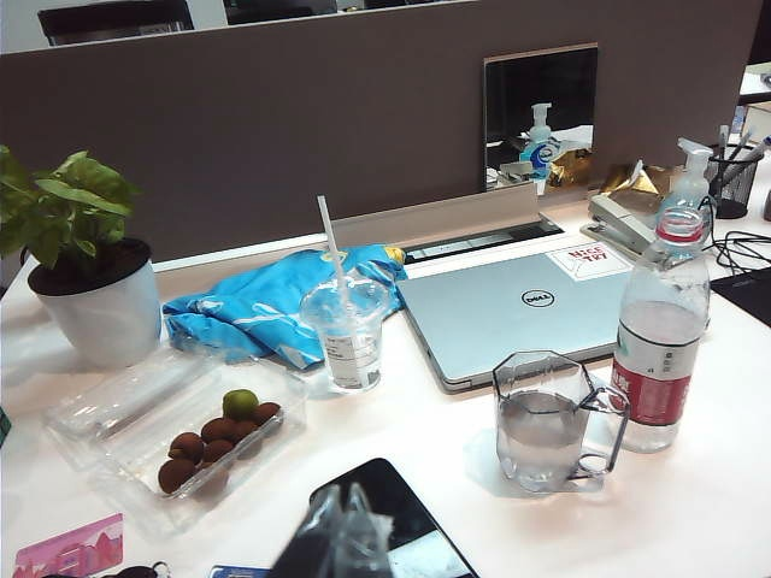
Question: Would you say the bottle at (661, 326) is left or right of the gripper?
Answer: Right.

Question: Would you say the mug at (548, 422) is less than 0.3 meters from the gripper's fingertips? Reply YES or NO.
Answer: NO.

